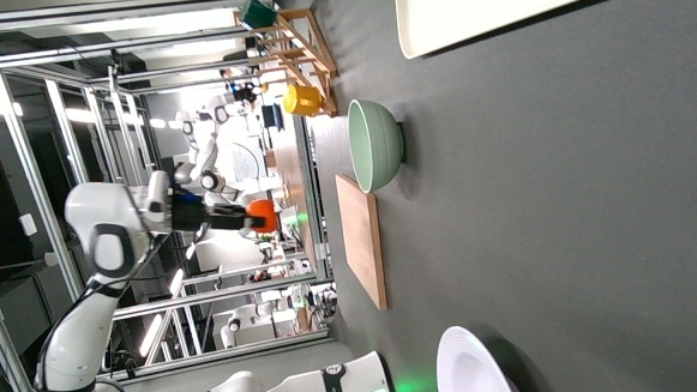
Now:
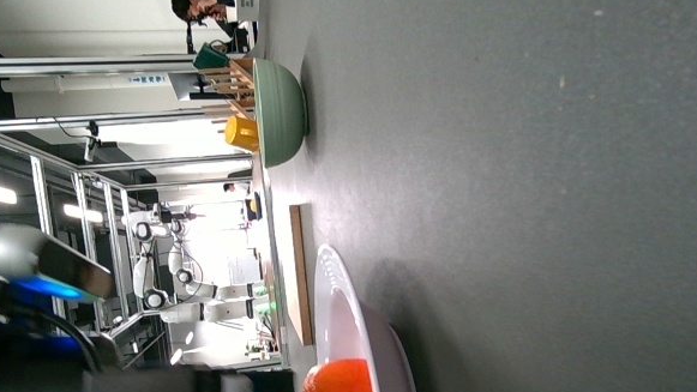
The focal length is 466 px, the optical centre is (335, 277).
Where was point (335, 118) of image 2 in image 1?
[456, 202]
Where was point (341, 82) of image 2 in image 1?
[470, 189]
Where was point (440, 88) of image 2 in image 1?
[590, 313]
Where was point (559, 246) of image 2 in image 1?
out of view
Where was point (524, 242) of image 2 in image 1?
out of view
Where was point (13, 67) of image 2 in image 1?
[48, 18]
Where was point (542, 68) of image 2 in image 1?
[668, 382]
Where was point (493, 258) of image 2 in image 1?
out of view
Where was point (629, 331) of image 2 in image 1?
out of view
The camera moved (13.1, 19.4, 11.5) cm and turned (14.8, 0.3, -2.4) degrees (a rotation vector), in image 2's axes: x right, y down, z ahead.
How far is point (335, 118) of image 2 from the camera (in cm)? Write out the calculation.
Match in image 1: (456, 202)
Lens distortion: small
With the camera's turn undone = (456, 202) rotated by (-14.8, -0.3, 2.4) degrees = (453, 328)
Shift in y = 328 − 118 = 210 px
Pixels from centre = 328 − 277 = 51 px
Depth = (focal length × move down − pixels from centre × move ahead) / shift = (466 × 19.4 − 51 × 11.5) / 210 = (9040.4 − 586.5) / 210 = 8453.9 / 210 = 40.3 cm
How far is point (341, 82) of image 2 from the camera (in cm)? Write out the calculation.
Match in image 1: (470, 189)
Lens distortion: small
With the camera's turn undone = (470, 189) rotated by (-14.8, -0.3, 2.4) degrees = (467, 316)
Shift in y = 316 − 82 = 234 px
Pixels from centre = 316 − 277 = 39 px
Depth = (focal length × move down − pixels from centre × move ahead) / shift = (466 × 19.4 − 39 × 11.5) / 234 = (9040.4 − 448.5) / 234 = 8591.9 / 234 = 36.7 cm
